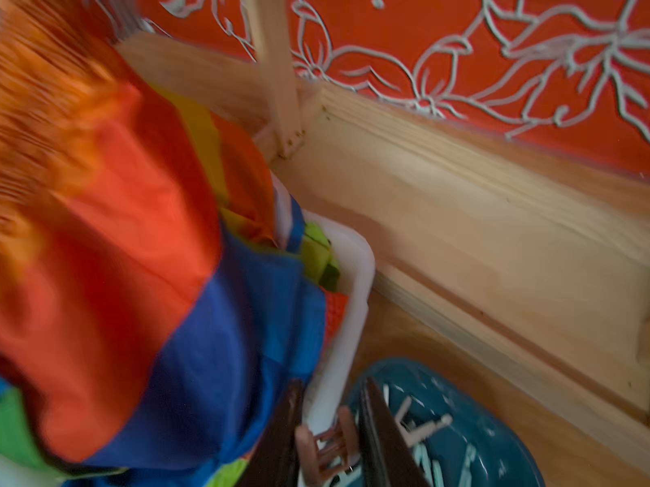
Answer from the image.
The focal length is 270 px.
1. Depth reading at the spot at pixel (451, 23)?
41.4 centimeters
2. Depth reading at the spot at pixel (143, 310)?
14.4 centimeters
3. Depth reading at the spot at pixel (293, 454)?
7.2 centimeters
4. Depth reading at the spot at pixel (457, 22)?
41.0 centimeters
